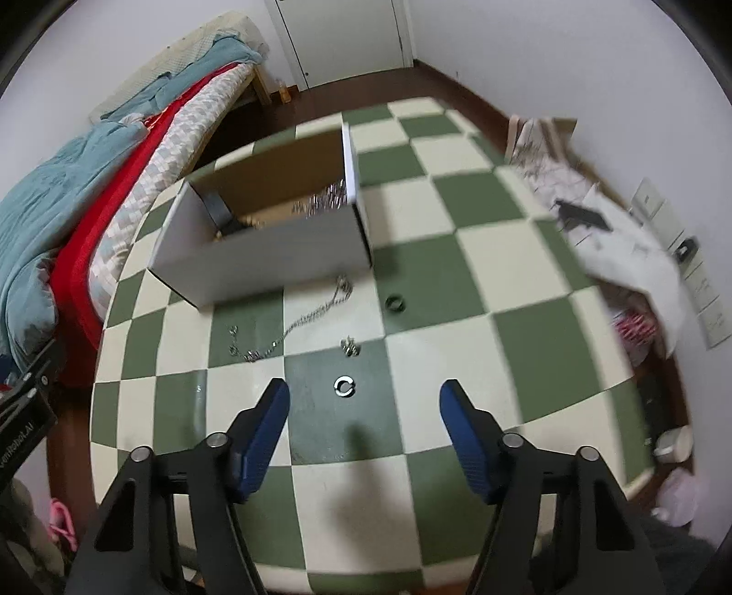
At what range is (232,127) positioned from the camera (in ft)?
5.276

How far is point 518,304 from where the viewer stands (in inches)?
7.27

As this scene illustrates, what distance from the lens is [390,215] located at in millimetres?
245

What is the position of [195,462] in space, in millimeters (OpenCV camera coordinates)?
(-48, 43, 61)

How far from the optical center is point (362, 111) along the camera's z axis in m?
0.367

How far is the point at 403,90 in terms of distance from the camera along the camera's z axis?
1359 millimetres

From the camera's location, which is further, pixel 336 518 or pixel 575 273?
pixel 575 273

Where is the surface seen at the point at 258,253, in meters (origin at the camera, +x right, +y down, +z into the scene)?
(-0.075, -0.041, 0.190)

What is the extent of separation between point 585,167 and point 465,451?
907mm

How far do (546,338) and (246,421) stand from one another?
0.189 metres

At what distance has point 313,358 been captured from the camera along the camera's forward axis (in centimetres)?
19.8

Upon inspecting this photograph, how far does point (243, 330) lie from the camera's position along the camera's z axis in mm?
221

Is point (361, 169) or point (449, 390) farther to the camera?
point (361, 169)

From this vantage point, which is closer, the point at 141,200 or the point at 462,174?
the point at 462,174

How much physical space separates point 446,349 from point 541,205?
18.0 centimetres

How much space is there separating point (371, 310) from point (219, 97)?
1.250 metres

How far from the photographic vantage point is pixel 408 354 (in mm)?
186
